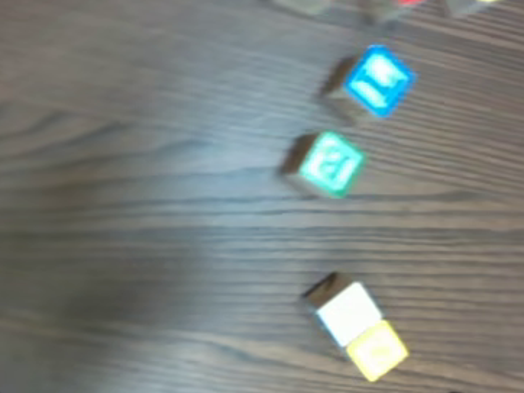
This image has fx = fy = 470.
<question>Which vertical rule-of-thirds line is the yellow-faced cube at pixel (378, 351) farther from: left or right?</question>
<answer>Left.</answer>
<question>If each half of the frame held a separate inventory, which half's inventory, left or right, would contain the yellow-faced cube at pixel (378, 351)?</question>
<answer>Right.</answer>
